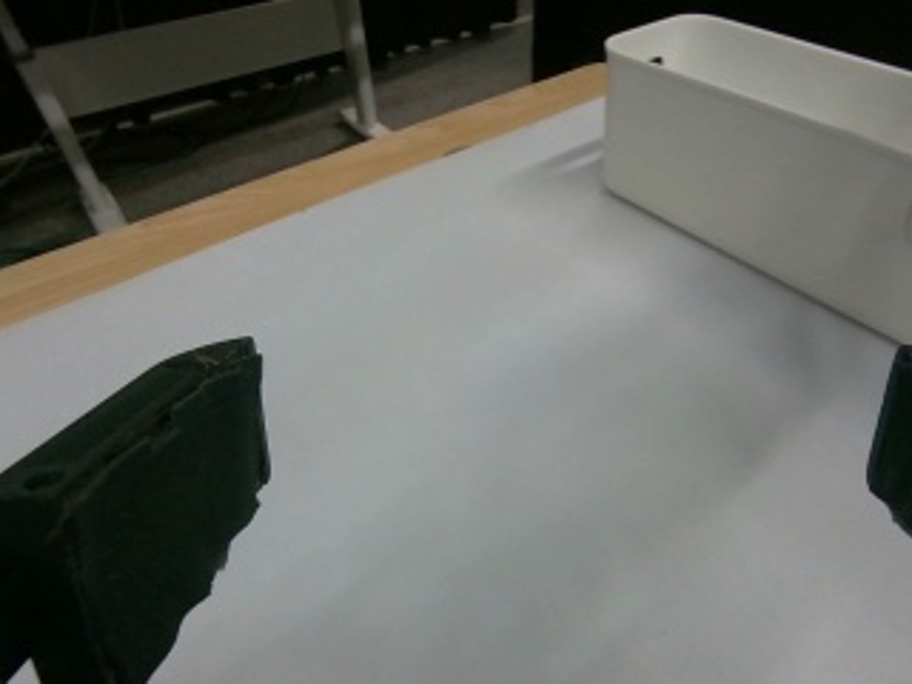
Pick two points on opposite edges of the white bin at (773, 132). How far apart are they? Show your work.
True size ≈ 12.9 cm
Edges: (802, 289), (911, 72)
Apparent size = √((911 - 802)² + (289 - 72)²) = 243 px
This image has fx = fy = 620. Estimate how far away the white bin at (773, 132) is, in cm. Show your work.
Depth = focal length · true size / apparent size = 620 · 12.9 / 243 = 32.9 cm
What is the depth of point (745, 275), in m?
0.356
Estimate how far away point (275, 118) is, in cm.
194.6
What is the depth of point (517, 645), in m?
0.209
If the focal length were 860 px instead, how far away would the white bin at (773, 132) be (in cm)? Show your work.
Depth = focal length · true size / apparent size = 860 · 12.9 / 243 = 45.7 cm
